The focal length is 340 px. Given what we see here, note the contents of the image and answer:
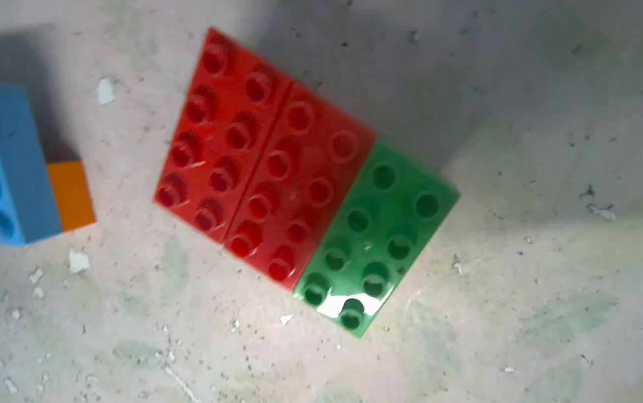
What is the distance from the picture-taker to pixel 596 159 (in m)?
0.13

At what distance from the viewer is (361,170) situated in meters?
0.11

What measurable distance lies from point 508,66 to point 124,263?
21.3 cm

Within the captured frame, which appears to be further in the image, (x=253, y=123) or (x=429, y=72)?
(x=429, y=72)

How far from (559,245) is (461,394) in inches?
3.26

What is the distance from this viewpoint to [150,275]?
194 mm

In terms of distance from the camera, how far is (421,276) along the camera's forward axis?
15.5 centimetres

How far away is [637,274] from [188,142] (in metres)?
0.18

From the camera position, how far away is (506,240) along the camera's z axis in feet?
0.47

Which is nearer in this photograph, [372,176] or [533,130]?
[372,176]

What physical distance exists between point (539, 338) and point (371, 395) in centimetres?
8.8

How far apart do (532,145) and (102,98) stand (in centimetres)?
20.1

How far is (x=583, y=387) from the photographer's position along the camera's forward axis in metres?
0.15

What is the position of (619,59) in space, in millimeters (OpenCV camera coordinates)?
(108, -47, 123)

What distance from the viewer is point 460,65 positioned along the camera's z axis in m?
0.14

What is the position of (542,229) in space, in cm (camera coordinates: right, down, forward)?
(9.4, 1.2, 13.9)

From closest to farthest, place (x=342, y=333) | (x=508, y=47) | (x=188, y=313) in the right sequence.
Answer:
1. (x=508, y=47)
2. (x=342, y=333)
3. (x=188, y=313)

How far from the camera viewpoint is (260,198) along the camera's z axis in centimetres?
11.8

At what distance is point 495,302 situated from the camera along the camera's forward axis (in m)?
0.15

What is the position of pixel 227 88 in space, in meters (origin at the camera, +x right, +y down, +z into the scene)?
(-0.031, -0.035, 0.118)

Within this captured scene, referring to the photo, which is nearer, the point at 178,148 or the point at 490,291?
the point at 178,148

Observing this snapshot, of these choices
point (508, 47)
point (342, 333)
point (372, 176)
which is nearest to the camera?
point (372, 176)
